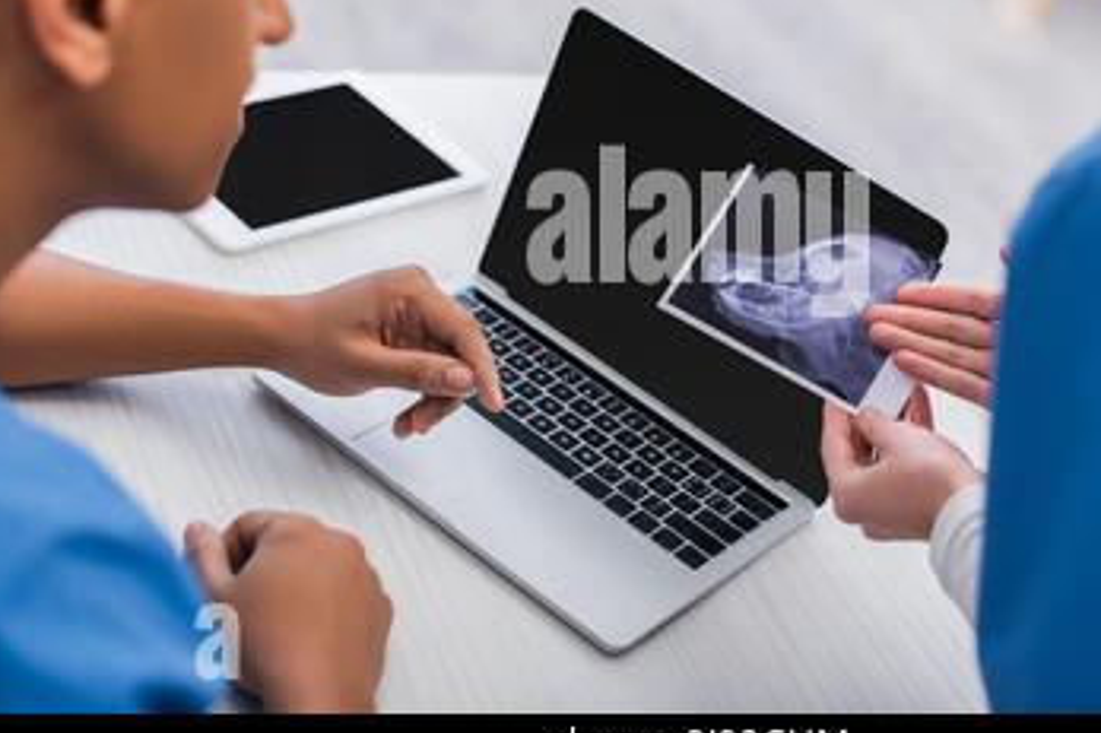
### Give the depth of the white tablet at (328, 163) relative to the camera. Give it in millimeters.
1868 mm

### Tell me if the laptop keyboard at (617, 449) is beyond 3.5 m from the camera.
Nope

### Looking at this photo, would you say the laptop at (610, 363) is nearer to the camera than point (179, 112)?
Nope

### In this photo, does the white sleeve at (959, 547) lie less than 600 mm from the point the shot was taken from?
Nope

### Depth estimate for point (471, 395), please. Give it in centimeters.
166.2 cm

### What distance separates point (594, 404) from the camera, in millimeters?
1670 mm

